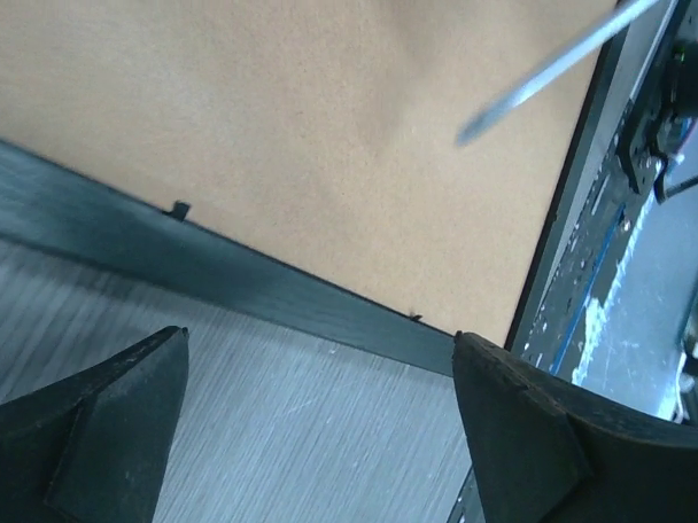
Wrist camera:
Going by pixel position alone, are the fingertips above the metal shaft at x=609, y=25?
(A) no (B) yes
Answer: A
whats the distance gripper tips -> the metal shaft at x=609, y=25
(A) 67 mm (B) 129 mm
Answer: B
